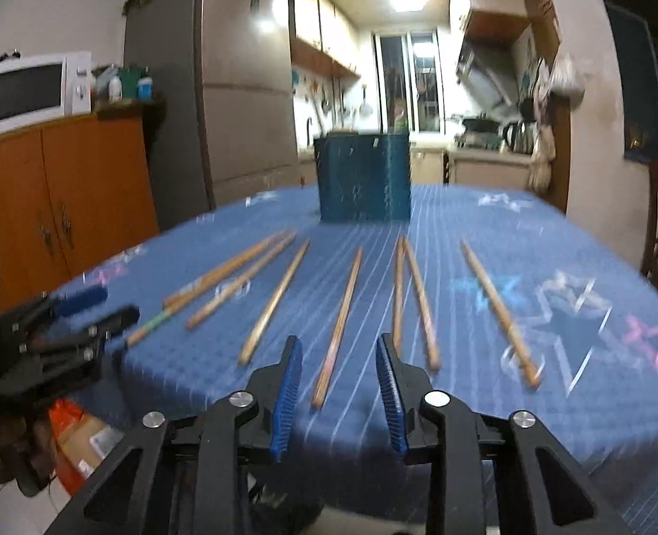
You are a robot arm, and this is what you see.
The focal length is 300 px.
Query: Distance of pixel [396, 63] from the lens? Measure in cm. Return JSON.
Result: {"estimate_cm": 290}
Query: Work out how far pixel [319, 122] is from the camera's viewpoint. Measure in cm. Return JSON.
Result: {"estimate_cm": 294}
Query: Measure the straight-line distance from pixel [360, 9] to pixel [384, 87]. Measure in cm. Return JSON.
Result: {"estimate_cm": 108}
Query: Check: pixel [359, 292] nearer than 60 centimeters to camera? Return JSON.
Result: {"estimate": true}
